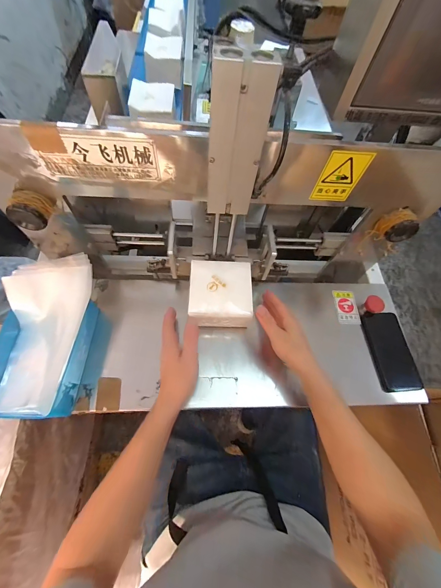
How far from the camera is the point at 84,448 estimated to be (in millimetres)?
664

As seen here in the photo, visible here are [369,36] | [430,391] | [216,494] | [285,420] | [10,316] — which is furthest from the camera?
[430,391]

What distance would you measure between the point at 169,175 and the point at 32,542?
67.5 centimetres

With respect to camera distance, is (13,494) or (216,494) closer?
(13,494)

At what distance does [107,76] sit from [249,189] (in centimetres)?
58.8

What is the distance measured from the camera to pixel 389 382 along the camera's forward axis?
518mm

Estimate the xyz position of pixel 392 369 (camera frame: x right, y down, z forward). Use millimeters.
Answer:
(364, 160, 521)

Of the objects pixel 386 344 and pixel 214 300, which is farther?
pixel 386 344

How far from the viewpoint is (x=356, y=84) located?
292mm

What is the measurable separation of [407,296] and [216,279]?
151.9cm

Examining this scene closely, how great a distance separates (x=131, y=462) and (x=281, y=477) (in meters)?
0.398

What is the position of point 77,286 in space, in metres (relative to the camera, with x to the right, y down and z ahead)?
(-0.235, -0.012, 0.403)

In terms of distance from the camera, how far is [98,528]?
0.308 m

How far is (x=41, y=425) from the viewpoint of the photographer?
1.683 feet

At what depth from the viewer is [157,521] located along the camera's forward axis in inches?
19.15

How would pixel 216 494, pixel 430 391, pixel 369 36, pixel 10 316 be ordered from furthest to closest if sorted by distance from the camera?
pixel 430 391 → pixel 216 494 → pixel 10 316 → pixel 369 36

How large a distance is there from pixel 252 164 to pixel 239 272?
21.0 cm

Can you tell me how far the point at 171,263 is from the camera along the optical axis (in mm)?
465

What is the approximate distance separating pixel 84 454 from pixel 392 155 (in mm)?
1288

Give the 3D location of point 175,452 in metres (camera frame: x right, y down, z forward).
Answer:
(-0.100, 0.353, 0.547)

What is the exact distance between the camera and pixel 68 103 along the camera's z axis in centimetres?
192.7

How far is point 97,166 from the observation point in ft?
1.068

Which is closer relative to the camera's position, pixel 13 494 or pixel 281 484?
pixel 13 494
